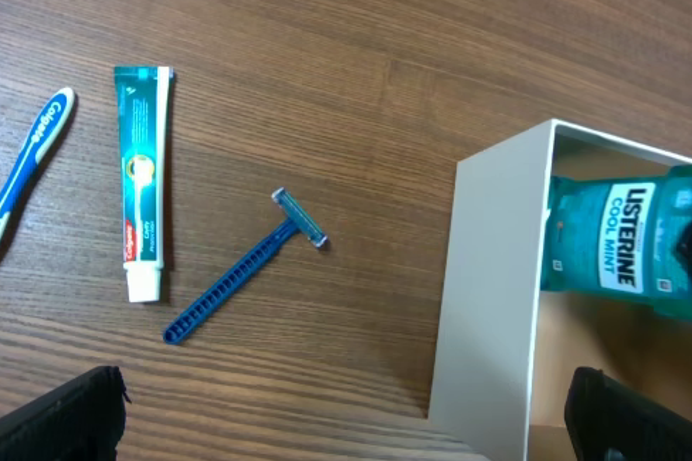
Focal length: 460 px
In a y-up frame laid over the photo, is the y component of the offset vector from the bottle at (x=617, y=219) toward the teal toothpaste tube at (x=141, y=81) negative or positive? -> positive
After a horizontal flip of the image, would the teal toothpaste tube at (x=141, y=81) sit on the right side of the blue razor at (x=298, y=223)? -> yes
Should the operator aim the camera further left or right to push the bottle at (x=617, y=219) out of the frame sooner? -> left
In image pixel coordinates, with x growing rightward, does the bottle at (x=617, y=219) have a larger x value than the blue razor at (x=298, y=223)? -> yes
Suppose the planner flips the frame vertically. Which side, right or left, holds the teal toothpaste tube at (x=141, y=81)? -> left
